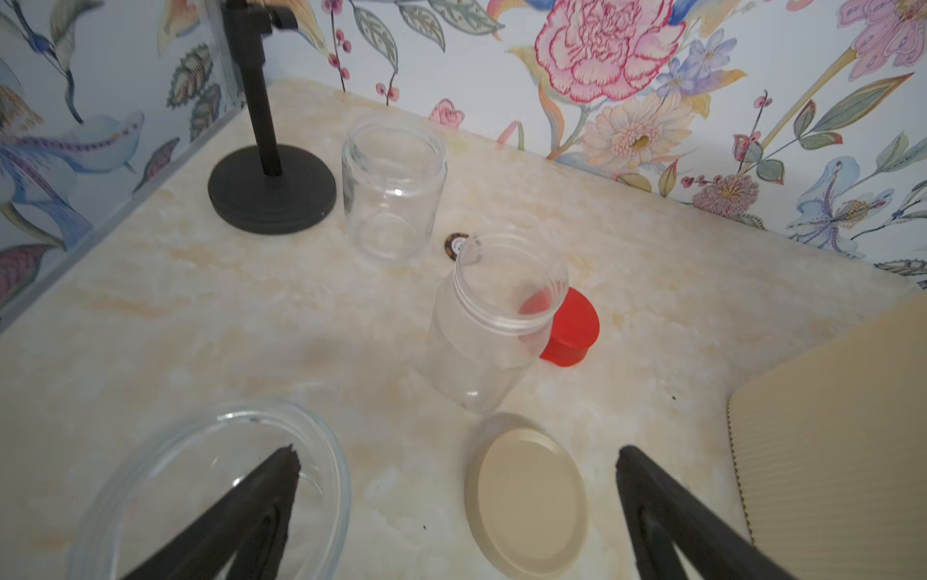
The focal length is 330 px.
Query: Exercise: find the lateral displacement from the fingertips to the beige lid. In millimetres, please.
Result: right 45 mm
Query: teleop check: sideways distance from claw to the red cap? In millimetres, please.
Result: right 100 mm
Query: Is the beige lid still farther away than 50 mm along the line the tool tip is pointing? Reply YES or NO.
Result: YES
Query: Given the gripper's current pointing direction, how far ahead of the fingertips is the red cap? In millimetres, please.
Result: 180 mm
